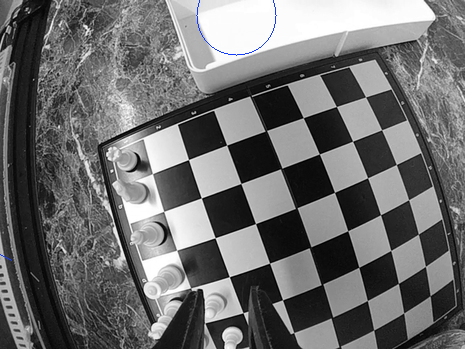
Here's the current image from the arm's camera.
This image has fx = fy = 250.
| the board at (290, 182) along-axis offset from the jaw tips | 99 millimetres |
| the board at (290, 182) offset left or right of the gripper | right 48 millimetres |
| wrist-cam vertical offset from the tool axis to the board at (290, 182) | up 4 millimetres |
